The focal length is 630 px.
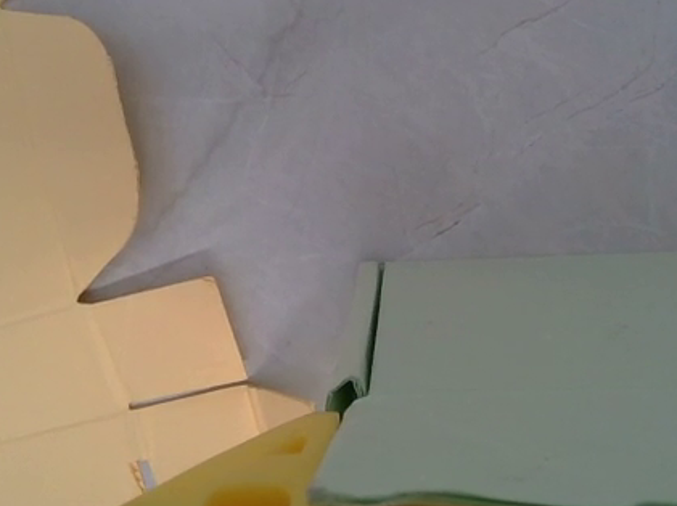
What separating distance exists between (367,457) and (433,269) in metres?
0.115

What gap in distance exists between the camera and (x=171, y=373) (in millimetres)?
208

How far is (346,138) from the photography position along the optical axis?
19.6cm

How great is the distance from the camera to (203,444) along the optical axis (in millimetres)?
212

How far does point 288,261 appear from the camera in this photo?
0.203m

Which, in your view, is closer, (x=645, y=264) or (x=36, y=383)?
(x=645, y=264)

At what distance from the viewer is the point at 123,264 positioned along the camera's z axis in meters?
0.209

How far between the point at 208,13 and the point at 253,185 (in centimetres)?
5.6

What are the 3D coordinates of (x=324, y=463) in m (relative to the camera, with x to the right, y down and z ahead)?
(-0.002, 0.025, 0.076)

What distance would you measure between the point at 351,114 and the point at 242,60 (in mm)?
39

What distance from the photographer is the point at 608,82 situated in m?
0.186

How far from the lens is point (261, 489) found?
0.072 meters

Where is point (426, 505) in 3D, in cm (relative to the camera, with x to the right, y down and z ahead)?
(1.0, 2.8, 7.2)

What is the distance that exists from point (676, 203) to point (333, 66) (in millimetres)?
112

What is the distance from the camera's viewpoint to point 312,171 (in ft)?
0.652

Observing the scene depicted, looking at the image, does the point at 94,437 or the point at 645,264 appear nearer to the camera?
the point at 645,264

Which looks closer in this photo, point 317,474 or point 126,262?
point 317,474
